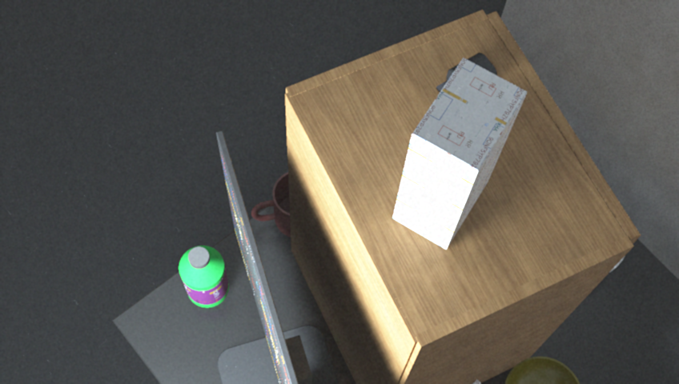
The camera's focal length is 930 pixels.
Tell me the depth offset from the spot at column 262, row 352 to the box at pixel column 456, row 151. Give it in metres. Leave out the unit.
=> -0.63
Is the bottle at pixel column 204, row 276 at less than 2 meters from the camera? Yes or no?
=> Yes.
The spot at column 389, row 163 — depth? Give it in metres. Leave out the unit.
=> 1.00
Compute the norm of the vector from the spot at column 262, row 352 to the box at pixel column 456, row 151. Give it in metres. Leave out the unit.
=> 0.72
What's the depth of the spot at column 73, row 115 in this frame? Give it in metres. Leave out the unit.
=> 2.58
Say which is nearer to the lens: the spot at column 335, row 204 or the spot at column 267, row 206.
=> spot at column 335, row 204
